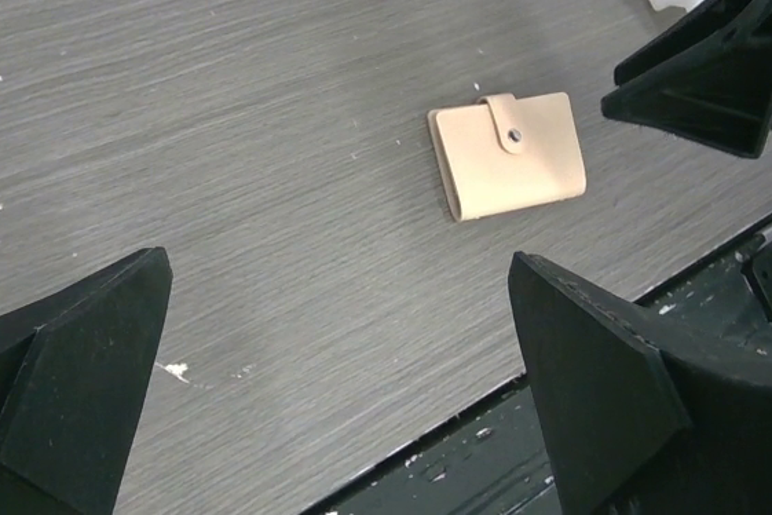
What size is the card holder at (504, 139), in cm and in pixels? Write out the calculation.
Real size ≈ 8.0 cm
Opposite edges: (495, 96), (520, 209)
Apparent size = √((520 - 495)² + (209 - 96)²) = 116 px
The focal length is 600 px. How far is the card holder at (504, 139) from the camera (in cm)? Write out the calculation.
Depth = focal length × real size / apparent size = 600 × 8.0 / 116 = 41.4 cm
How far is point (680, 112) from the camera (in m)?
0.307
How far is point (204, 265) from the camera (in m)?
0.340
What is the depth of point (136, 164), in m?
0.342
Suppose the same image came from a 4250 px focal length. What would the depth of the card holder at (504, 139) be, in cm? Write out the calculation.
Depth = focal length × real size / apparent size = 4250 × 8.0 / 116 = 293.1 cm
